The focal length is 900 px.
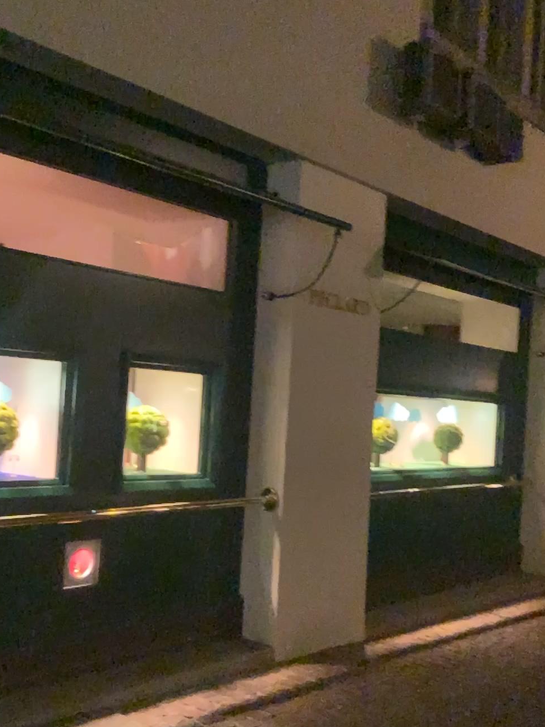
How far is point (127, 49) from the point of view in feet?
14.6

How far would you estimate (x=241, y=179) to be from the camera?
4.74 metres

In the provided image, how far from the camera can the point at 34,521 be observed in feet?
14.6

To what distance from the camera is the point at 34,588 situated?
4.50m

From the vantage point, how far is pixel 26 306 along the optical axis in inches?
175

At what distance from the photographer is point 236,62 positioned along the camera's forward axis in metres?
5.00

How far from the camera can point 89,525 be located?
4.75 meters

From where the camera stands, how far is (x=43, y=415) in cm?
476

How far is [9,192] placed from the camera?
4516 millimetres

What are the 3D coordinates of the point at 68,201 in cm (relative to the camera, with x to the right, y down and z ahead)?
(-108, -86, 486)
